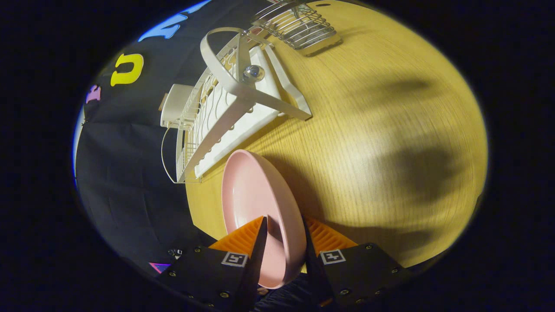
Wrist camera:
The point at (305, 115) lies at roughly thirteen centimetres from the camera.
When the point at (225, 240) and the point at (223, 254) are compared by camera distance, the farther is the point at (225, 240).
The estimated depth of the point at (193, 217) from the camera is fifty-three centimetres.
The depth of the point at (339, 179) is eleven centimetres.
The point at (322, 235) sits nine centimetres from the camera.
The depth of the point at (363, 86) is ten centimetres.
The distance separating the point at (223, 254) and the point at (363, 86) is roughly eighteen centimetres.
